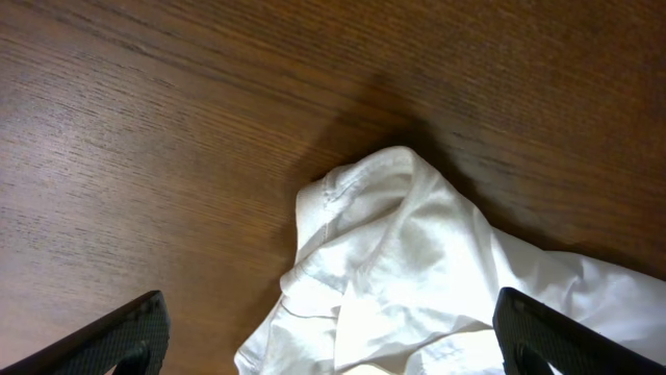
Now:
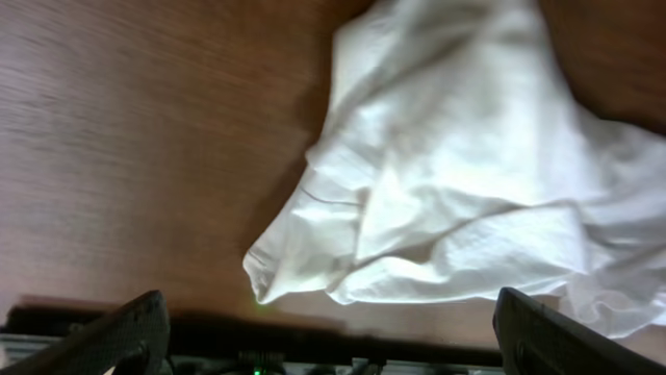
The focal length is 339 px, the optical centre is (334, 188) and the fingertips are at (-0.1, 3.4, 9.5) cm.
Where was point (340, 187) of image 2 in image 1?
[314, 305]
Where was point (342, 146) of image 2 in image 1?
[309, 277]
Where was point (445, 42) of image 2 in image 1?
[388, 202]
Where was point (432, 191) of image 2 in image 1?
[403, 309]
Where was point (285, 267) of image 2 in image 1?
[267, 371]
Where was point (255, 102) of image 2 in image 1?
[239, 235]
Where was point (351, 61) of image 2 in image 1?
[310, 216]
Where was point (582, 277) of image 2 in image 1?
out of view
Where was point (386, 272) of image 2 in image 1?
out of view
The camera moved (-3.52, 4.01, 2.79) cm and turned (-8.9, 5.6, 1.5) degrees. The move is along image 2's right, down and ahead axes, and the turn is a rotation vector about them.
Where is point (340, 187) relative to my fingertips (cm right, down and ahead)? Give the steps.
Same point in image 1: (314, 305)
Lens distortion: small
Without the rotation = (314, 305) rotated by (8.9, -5.6, -1.5) degrees = (284, 250)
Parallax in y = 250 − 187 = 63 px
Pixels from centre = 250 − 188 = 62 px
Depth = (focal length × move down − pixels from centre × move ahead) / parallax = (339 × 4.01 − 62 × 2.79) / 63 = (1359.39 − 172.98) / 63 = 1186.41 / 63 = 18.8 cm
Right of the camera = (x − centre x) × depth / focal length = (340 − 334) × 18.8 / 339 = 0.3 cm
Down from the camera = (y − centre y) × depth / focal length = (187 − 188) × 18.8 / 339 = -0.1 cm
From the fingertips = (right, down, depth) − fingertips = (0.3, -0.1, 18.8) − (-0.1, 3.4, 9.5) = (0.4, -3.5, 9.3) cm
Between the fingers? no
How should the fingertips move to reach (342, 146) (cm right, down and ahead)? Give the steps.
Same point in image 1: (309, 277)
Lens distortion: small
Without the rotation = (309, 277) rotated by (8.9, -5.6, -1.5) degrees = (278, 224)
Parallax in y = 224 − 146 = 78 px
Pixels from centre = 224 − 188 = 36 px
Depth = (focal length × move down − pixels from centre × move ahead) / parallax = (339 × 4.01 − 36 × 2.79) / 78 = (1359.39 − 100.44) / 78 = 1258.95 / 78 = 16.1 cm
Right of the camera = (x − centre x) × depth / focal length = (342 − 334) × 16.1 / 339 = 0.4 cm
Down from the camera = (y − centre y) × depth / focal length = (146 − 188) × 16.1 / 339 = -2.0 cm
From the fingertips = (right, down, depth) − fingertips = (0.4, -2.0, 16.1) − (-0.1, 3.4, 9.5) = (0.5, -5.4, 6.6) cm
Between the fingers? no
